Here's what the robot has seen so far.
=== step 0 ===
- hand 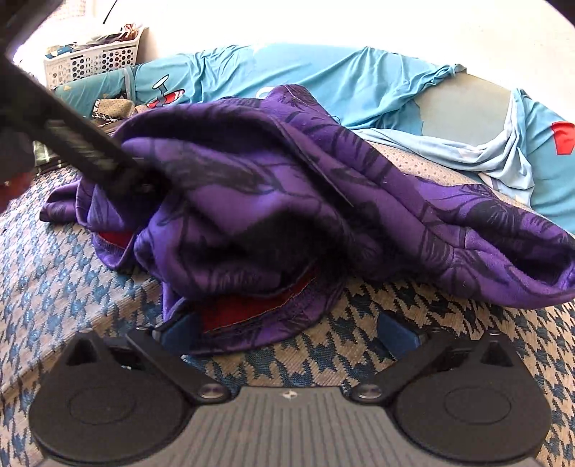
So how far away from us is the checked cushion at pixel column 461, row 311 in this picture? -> 14.6 cm.
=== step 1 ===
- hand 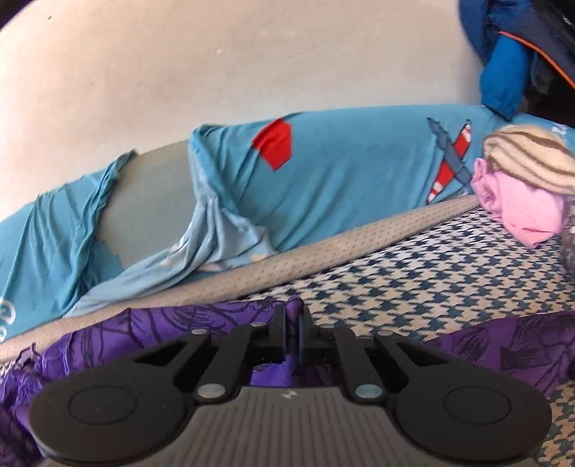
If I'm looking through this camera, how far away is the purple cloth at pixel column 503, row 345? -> 15.4 cm.
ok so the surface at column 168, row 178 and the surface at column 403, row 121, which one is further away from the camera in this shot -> The surface at column 403, row 121.
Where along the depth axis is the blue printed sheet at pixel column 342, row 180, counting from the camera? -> 32.9 cm.
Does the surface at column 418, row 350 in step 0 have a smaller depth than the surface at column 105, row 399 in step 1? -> No.
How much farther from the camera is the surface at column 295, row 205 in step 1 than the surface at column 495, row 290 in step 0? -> 22.2 cm.
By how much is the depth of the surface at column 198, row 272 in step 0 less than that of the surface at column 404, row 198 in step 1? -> 26.0 cm.
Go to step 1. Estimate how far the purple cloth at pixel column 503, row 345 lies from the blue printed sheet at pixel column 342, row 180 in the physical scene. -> 26.3 cm.
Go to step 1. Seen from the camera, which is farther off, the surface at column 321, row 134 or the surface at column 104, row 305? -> The surface at column 321, row 134.
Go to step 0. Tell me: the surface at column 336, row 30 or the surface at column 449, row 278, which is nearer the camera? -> The surface at column 449, row 278.
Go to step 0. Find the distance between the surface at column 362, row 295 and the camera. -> 16.8 cm.
